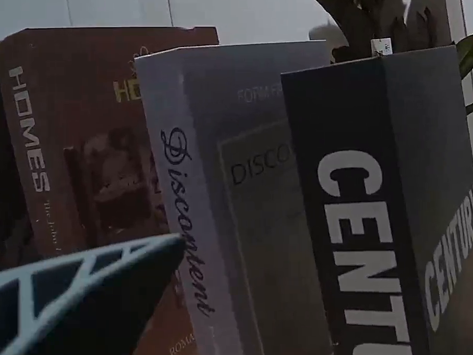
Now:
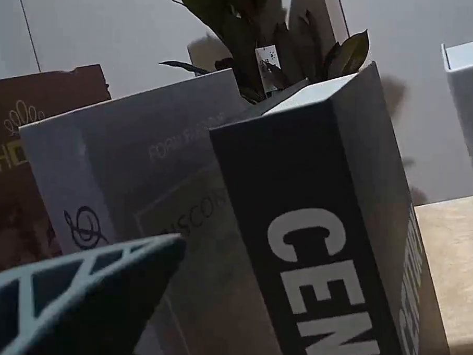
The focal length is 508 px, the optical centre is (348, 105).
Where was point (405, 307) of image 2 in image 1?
[437, 264]
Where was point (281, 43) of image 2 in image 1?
[397, 36]
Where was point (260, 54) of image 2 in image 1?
[375, 44]
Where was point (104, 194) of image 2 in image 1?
[194, 119]
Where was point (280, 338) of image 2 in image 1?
[319, 265]
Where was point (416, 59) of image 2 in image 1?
out of view
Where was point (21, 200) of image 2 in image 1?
[134, 128]
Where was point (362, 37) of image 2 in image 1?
out of view
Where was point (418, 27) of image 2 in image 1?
out of view
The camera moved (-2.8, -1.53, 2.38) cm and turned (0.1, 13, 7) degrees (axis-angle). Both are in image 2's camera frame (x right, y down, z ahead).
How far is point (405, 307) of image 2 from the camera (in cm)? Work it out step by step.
In image 1: (437, 264)
Lens distortion: small
With the camera's turn undone = (437, 264) rotated by (-0.1, -13, -7) degrees = (340, 257)
Shift in x = 340 - 405 = -65 px
Pixels from centre = 340 - 348 = -8 px
Depth = (focal length * move right - pixels from centre * move ahead) / shift = (508 * (-2.8) - (-8) * 2.38) / (-65) = (-1422.4 - (-19.04)) / (-65) = -1403.36 / (-65) = 21.6 cm
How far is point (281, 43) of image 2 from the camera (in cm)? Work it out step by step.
In image 1: (397, 36)
Lens distortion: small
With the camera's turn undone = (397, 36) rotated by (-0.1, -13, -7) degrees = (273, 38)
Shift in x = 273 - 281 = -8 px, too small to triangulate
Estimated depth ≈ 148.6 cm
